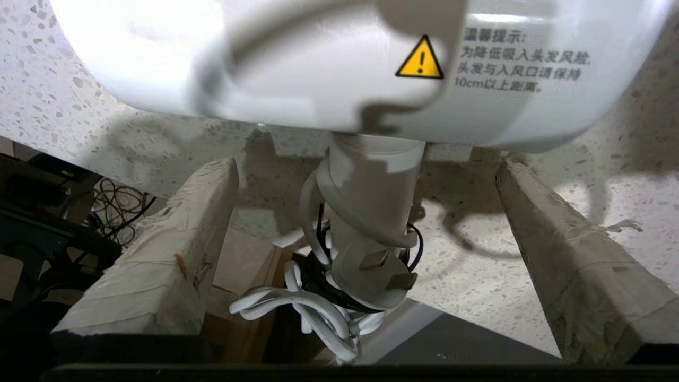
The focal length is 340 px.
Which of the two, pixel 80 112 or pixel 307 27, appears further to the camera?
pixel 80 112

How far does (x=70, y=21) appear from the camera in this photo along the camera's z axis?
0.07m

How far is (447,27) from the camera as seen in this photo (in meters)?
0.07

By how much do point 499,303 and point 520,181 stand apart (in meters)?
0.14

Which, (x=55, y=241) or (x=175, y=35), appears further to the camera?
(x=55, y=241)

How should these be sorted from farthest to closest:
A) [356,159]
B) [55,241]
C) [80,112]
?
[55,241], [80,112], [356,159]

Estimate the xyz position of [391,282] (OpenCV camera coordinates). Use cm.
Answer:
(2.0, 3.8, 14.3)

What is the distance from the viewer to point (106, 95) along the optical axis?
0.16 meters

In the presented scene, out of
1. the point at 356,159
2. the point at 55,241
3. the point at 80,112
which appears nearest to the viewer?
the point at 356,159

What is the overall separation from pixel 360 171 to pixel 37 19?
0.488 ft

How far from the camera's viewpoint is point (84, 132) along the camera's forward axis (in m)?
0.17

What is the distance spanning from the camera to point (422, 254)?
0.20 meters

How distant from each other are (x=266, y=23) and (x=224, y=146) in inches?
4.15

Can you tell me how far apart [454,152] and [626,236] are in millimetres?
107

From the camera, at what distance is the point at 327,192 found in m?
0.13

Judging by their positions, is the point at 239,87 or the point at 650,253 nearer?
the point at 239,87

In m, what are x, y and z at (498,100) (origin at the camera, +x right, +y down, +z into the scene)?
(0.034, -0.020, 0.075)

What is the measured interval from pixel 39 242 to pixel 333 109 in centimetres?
40.4

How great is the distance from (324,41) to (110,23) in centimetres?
4.9

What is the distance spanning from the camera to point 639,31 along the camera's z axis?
62 mm

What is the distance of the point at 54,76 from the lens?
154 mm

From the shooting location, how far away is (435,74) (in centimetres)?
7.3

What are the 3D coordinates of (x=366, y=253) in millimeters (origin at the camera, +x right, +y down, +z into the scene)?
(9, 24, 134)
